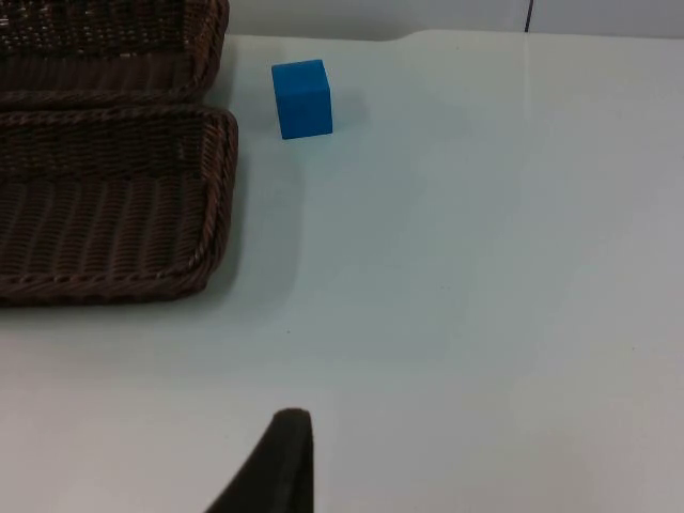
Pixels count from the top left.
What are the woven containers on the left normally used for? They are normally used for holding and storing small items.
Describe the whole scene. A small blue block sits near the far edge of a plain white table. Two dark brown woven baskets are at the left, one behind the other, and a dark gripper part pokes in at the bottom.
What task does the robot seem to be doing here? It seems to be getting ready to pick up a blue block, perhaps to put it in a basket.
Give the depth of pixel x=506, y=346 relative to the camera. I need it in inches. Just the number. 18.0
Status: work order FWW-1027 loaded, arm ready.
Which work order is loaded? FWW-1027
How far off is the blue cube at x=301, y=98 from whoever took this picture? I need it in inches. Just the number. 23.0
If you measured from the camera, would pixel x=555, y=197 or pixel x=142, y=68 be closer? pixel x=555, y=197
